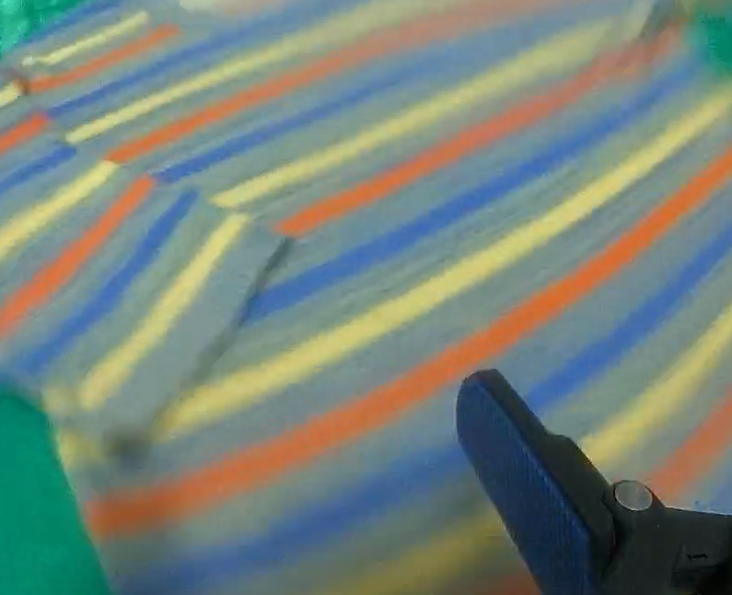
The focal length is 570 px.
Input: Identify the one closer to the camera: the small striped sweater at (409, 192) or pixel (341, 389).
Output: pixel (341, 389)
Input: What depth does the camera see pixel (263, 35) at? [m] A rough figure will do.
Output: It's 0.29 m away.
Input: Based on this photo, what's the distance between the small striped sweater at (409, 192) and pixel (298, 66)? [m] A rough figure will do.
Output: ~0.10 m
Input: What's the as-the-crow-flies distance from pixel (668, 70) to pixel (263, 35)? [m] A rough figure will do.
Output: approx 0.23 m
